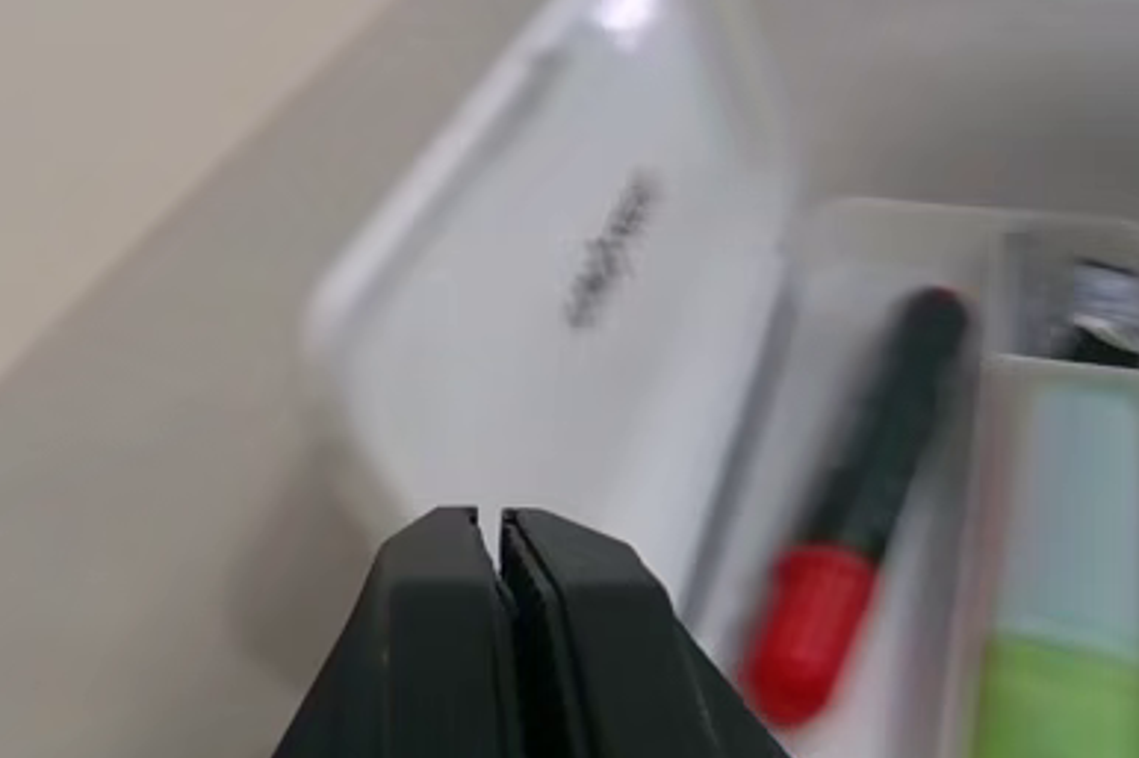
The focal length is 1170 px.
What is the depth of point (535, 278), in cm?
18.7
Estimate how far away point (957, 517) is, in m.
0.228
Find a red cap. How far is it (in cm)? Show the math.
Position in the image: (821, 585)
Opposite edges: (761, 620), (847, 650)
Size in the image = √((847 - 761)² + (650 - 620)²) = 91 px
True size ≈ 1.5 cm
Distance from the camera = focal length × true size / size in the image = 1170 × 1.5 / 91 = 19.3 cm
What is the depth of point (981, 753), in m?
0.181
